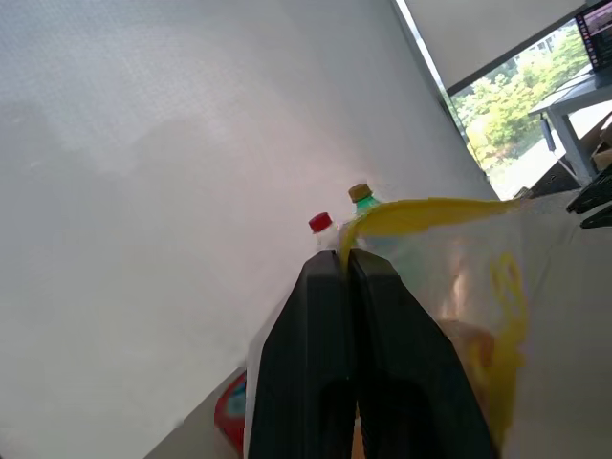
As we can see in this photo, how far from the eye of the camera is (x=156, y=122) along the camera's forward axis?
706 millimetres

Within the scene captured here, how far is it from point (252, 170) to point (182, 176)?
0.153m

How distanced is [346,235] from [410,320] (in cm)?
4.0

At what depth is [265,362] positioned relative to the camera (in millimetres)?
66

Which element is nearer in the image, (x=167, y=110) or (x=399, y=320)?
(x=399, y=320)

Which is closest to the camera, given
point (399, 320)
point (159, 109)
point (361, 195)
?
point (399, 320)

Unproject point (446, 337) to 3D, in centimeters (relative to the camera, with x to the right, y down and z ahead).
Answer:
(2.5, 1.9, 6.7)

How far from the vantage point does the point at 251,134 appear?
0.817 m

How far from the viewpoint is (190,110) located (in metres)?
0.745

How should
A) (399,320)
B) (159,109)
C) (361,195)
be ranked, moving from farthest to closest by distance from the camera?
(159,109) → (361,195) → (399,320)

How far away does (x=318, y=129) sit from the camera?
2.999 feet

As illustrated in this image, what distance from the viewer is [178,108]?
731 mm

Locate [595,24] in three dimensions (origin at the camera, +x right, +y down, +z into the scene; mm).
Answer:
(995, -708, 1269)

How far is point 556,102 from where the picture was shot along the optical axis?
126.1cm

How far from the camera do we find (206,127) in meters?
0.762

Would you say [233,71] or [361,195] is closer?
[361,195]

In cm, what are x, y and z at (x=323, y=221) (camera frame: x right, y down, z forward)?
(2.5, -1.3, 49.0)

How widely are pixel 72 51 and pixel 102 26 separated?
0.073 m

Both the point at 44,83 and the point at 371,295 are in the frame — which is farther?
the point at 44,83

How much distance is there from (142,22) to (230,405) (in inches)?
26.82

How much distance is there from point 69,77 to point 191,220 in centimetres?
31.3

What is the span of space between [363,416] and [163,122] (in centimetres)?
74.2

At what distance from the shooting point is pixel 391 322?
67 millimetres
